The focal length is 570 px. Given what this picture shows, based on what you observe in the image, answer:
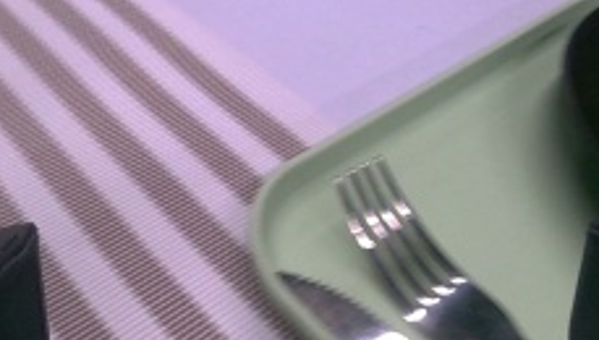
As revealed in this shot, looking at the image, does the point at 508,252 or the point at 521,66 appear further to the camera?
the point at 521,66

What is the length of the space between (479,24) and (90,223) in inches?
7.99

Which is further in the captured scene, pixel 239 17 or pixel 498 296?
pixel 239 17

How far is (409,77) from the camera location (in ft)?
0.785

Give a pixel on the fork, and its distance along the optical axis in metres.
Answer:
(425, 278), 0.167 metres

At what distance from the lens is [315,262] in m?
0.163

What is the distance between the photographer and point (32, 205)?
16.4 centimetres

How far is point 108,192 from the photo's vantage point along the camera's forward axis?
6.78 inches

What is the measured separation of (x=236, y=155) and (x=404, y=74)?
8.7cm

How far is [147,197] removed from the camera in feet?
0.569

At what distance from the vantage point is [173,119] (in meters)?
0.200

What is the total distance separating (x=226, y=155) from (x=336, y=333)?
7.3 centimetres

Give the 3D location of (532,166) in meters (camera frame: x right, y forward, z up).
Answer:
(0.082, 0.209, 0.001)

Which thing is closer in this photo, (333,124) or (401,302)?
(401,302)

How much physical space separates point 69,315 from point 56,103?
3.38 inches

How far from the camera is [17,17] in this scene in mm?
228

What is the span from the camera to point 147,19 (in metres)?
0.240

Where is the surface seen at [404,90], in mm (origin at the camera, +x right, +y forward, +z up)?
(41, 233, 31)
